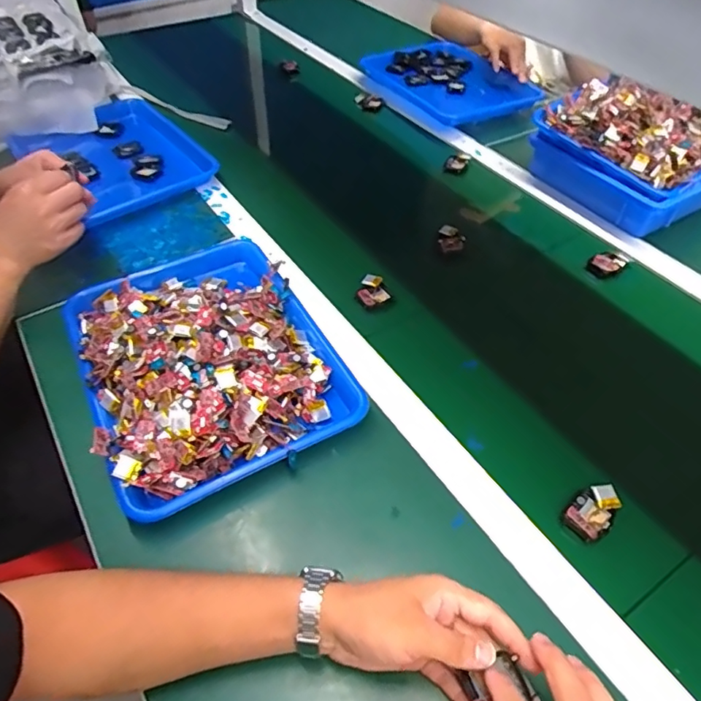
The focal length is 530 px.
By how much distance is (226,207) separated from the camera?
31.04 inches

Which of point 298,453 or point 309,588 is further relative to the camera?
point 298,453

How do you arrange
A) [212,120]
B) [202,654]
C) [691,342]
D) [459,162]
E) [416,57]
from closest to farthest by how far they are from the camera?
[202,654] < [691,342] < [459,162] < [212,120] < [416,57]

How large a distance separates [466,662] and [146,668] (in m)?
0.219

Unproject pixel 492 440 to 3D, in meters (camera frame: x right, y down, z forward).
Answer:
(0.153, 0.097, 0.570)

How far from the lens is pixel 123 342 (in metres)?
0.555

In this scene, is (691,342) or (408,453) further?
(691,342)

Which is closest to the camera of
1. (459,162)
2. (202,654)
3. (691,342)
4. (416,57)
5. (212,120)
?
(202,654)

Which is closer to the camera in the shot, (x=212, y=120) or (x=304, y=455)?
(x=304, y=455)

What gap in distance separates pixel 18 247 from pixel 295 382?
357mm

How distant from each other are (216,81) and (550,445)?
48.39 inches

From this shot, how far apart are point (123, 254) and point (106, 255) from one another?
0.022m

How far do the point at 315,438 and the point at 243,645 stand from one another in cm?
18.5

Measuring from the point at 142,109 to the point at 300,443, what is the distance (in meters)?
0.793

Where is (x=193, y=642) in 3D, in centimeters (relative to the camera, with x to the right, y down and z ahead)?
(-10.9, 20.4, 36.9)

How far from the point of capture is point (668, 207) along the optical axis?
71.1 cm

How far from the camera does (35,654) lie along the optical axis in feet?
1.163

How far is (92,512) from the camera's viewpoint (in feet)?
2.061

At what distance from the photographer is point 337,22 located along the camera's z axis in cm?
147.2

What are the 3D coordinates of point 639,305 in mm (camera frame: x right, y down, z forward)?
(375, -58, 687)

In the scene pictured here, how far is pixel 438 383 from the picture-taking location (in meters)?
0.585

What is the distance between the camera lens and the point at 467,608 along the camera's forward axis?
370 mm

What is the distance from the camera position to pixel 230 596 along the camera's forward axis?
0.380 m
